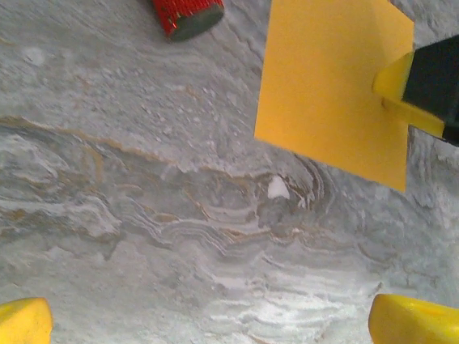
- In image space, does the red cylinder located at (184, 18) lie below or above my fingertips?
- Above.
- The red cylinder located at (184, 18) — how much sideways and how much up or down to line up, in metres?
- 0.014 meters to the left, 0.085 meters up.
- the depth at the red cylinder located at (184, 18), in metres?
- Approx. 0.180 meters.
